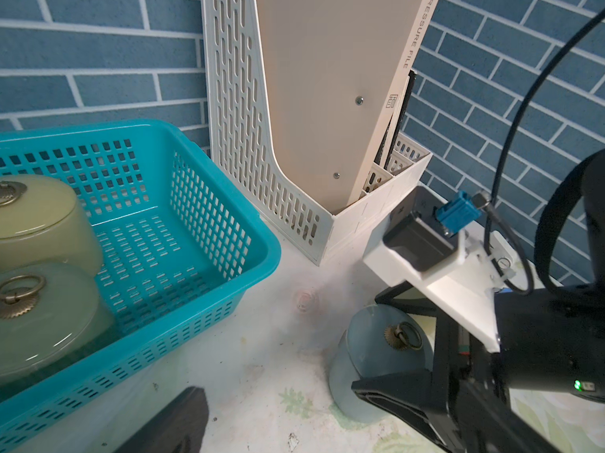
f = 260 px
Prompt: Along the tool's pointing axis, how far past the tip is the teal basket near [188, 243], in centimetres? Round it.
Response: About 25cm along the axis.

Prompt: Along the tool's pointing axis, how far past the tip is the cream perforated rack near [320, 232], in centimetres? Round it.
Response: About 26cm along the axis.

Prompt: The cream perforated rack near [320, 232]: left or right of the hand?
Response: Left, no doubt.

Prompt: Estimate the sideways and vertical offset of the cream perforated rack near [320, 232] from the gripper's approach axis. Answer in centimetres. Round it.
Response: You'd move 1cm left and 7cm down.

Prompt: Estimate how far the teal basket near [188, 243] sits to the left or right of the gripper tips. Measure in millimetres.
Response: Just about 190mm left.

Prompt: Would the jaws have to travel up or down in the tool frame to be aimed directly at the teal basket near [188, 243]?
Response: Shift down.

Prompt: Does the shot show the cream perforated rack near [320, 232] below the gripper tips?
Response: No.

